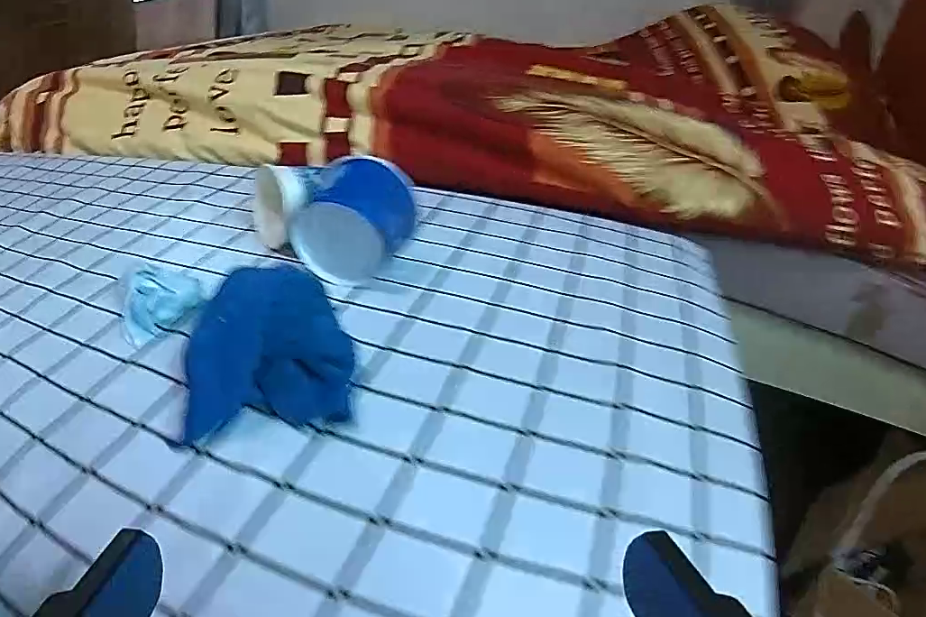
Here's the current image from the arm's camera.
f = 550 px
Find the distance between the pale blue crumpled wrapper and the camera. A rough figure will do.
about 13 in
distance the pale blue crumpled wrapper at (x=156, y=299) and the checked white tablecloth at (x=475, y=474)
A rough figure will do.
about 9 in
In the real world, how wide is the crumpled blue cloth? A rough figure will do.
about 3 in
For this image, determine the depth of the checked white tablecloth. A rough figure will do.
about 10 in
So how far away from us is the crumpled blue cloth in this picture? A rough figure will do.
about 10 in
